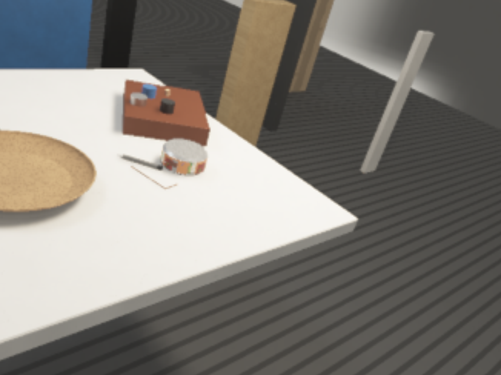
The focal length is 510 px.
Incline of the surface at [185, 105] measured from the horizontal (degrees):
0
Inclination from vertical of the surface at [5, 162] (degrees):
90
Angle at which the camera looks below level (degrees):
27
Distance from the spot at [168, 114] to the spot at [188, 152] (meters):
0.157
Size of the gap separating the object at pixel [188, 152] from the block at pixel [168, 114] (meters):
0.053
